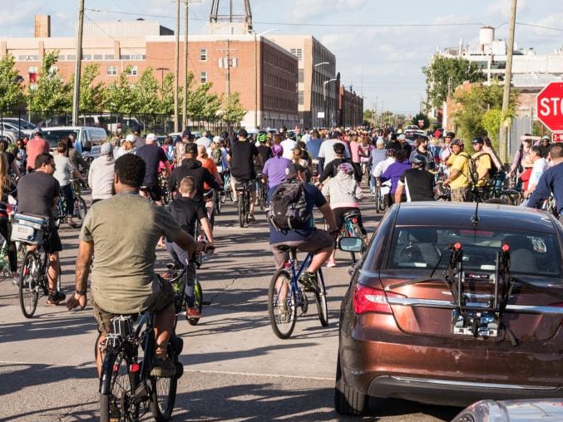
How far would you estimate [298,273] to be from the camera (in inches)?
448

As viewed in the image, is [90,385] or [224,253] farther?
[224,253]

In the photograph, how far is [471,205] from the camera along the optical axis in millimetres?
8391

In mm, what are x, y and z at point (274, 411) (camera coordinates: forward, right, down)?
(8045, -50, 1470)

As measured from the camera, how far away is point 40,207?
12594 millimetres

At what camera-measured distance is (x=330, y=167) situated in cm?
1785

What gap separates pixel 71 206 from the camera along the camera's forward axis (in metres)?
22.0

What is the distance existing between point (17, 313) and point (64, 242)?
7344 mm

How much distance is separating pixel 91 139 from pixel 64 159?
2243 centimetres

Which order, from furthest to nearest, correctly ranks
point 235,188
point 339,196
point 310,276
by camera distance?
point 235,188
point 339,196
point 310,276

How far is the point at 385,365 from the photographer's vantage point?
280 inches

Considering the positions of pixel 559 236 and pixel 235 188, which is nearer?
pixel 559 236

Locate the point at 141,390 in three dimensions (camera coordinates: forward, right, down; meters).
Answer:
(6.76, -0.87, 1.11)

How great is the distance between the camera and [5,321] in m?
11.9

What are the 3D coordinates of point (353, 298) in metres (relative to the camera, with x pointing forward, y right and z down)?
(7.43, 0.49, 0.59)

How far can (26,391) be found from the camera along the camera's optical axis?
28.0 ft

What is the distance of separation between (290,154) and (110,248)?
11690 mm

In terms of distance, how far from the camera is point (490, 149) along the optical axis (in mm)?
22679

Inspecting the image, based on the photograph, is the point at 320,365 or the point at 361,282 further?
the point at 320,365

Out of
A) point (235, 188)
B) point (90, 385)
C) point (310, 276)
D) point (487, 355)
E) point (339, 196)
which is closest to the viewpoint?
point (487, 355)

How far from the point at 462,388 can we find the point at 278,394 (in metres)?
2.01

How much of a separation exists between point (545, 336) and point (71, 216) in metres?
16.5

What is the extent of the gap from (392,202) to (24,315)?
9726mm
